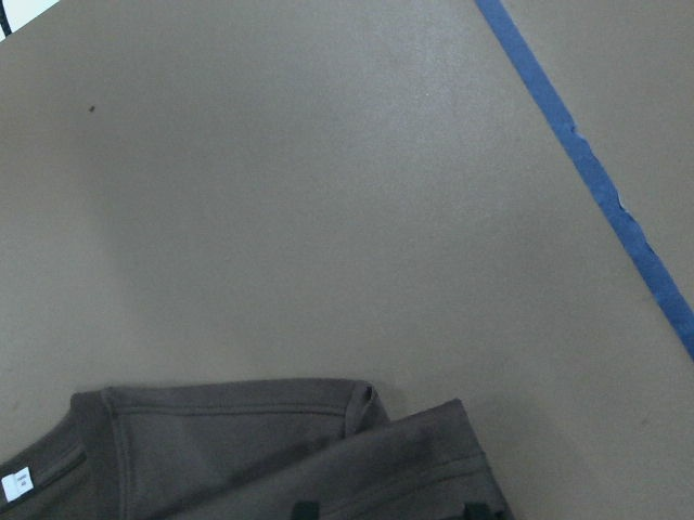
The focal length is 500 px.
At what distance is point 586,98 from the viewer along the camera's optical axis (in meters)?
0.228

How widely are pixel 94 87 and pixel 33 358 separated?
16.0cm

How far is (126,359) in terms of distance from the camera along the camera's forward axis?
267 millimetres

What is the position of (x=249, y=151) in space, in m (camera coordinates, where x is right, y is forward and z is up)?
(-0.052, 0.265, 0.057)

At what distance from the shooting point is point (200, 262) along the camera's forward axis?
0.262 meters

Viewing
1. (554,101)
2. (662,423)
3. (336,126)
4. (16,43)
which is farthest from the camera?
(16,43)

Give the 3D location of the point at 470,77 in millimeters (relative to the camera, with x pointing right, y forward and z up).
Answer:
(59, 242, 87)

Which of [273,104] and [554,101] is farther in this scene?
[273,104]

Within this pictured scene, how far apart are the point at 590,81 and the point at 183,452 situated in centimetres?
26.5

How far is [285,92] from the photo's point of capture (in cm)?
26.4

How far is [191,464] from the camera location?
251 mm

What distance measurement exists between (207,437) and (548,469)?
16.0 cm

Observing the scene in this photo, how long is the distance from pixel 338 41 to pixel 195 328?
0.167m

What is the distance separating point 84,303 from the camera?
0.277 metres

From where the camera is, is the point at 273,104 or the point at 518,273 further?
the point at 273,104

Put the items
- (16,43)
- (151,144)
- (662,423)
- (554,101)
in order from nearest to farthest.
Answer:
(662,423) < (554,101) < (151,144) < (16,43)

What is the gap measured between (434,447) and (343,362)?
0.056 meters

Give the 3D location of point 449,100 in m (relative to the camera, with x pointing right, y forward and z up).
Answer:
(0.049, 0.243, 0.077)

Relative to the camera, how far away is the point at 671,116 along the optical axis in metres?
0.219

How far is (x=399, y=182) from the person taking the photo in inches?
9.60

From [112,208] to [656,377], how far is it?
28.1 centimetres

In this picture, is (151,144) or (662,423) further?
(151,144)

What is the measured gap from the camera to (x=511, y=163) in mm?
233
